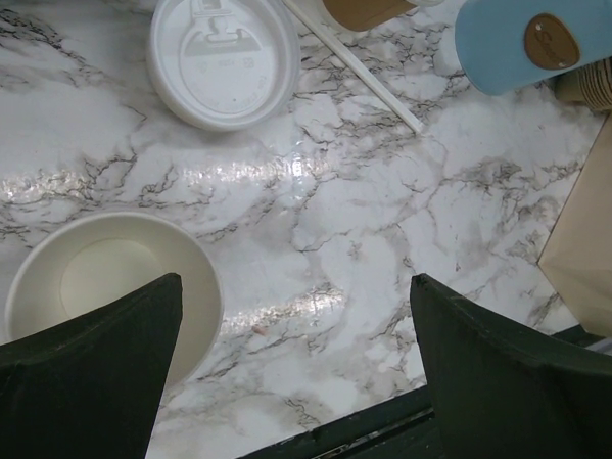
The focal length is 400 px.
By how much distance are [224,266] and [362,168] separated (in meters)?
0.148

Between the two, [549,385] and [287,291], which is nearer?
[549,385]

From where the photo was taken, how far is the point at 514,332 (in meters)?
0.088

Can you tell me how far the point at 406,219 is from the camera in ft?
1.228

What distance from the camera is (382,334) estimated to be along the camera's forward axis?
14.21 inches

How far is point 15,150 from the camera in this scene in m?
0.233

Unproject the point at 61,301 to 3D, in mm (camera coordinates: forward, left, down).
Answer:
(238, 145, 43)

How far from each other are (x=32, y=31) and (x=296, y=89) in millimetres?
175

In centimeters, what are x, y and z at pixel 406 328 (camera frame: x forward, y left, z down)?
(37.4, -9.5, 9.3)

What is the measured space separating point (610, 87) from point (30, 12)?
529mm

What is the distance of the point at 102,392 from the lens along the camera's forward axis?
0.305 ft

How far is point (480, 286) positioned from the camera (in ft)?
1.393

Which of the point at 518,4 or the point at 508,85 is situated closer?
the point at 518,4

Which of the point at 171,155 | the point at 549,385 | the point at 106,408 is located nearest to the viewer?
the point at 549,385

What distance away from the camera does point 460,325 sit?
98 millimetres

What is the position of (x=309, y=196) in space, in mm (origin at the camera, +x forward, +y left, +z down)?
(326, -3, -26)

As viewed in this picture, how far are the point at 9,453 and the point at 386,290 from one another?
322 millimetres

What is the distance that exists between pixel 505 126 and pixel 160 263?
394 mm

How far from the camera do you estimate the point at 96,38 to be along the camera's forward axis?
25.3 centimetres

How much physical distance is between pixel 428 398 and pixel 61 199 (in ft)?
1.181

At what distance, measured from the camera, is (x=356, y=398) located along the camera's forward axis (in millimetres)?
347

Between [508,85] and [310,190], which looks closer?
[310,190]

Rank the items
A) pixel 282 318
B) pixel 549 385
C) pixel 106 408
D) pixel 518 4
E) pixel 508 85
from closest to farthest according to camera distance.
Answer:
pixel 549 385 → pixel 106 408 → pixel 282 318 → pixel 518 4 → pixel 508 85
